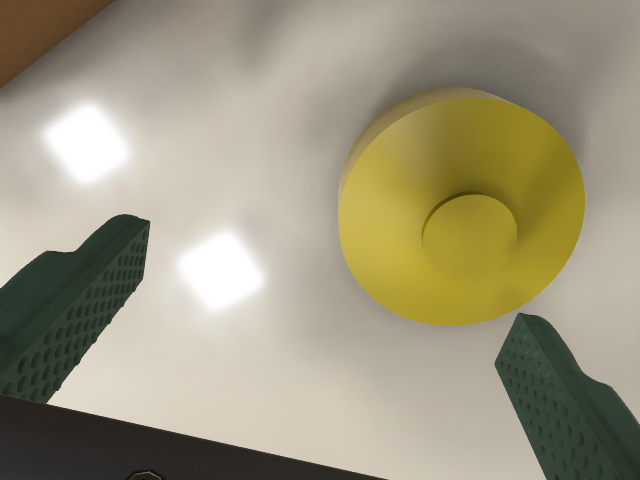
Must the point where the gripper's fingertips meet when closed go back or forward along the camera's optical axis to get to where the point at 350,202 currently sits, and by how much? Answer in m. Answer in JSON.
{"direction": "forward", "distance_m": 0.046}

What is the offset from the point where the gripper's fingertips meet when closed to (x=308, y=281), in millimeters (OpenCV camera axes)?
(-9, 4, 100)

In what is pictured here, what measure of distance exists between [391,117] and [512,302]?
0.092 meters

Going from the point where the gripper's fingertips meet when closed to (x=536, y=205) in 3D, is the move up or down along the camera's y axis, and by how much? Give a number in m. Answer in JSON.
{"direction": "up", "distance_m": 0.029}

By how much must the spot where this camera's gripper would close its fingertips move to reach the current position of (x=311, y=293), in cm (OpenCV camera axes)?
(-0.7, 1.0, 10.2)

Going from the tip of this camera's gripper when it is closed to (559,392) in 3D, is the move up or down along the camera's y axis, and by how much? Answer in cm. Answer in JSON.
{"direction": "down", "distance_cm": 2.0}

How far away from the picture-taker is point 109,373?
0.912 ft

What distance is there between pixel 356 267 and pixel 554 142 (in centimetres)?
8.8

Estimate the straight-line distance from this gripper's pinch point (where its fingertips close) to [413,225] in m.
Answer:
0.054

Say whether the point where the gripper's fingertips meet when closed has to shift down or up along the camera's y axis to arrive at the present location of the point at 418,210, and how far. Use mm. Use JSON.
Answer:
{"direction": "up", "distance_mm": 27}

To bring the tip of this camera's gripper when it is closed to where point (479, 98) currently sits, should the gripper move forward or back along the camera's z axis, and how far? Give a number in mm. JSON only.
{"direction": "forward", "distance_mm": 30}

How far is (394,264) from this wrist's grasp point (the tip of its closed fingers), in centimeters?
5.7

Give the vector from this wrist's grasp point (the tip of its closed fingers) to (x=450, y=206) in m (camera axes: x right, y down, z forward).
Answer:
(0.043, -0.028, 0.029)

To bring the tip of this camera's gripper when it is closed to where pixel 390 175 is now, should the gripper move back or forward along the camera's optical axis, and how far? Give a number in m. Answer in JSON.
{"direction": "forward", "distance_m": 0.038}

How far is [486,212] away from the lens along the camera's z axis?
181mm

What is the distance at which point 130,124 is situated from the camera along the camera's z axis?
8.83 inches

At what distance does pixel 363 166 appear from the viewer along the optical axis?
192 millimetres

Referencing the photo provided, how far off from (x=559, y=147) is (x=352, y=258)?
3.47 inches

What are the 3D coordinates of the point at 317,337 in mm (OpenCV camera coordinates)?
(-1, 51, 264)

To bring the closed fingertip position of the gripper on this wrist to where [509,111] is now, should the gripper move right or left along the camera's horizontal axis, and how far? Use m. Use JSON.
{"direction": "right", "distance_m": 0.065}
